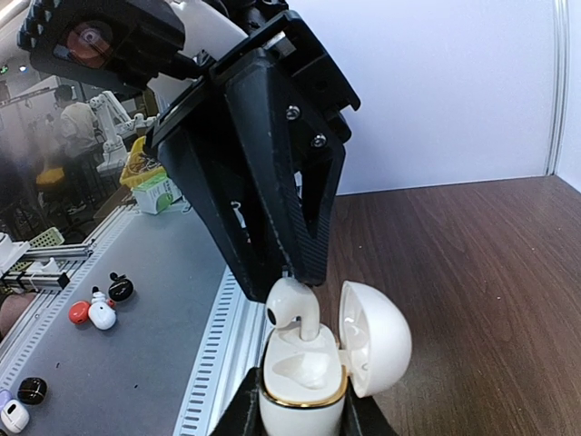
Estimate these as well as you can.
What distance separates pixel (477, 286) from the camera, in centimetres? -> 38.8 centimetres.
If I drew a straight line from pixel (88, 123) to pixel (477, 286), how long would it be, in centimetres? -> 344.0 centimetres.
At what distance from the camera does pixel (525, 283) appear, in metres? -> 0.366 metres.
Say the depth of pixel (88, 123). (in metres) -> 2.601 metres.
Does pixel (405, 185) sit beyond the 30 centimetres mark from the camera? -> Yes.
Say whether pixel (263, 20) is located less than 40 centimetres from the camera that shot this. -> Yes.
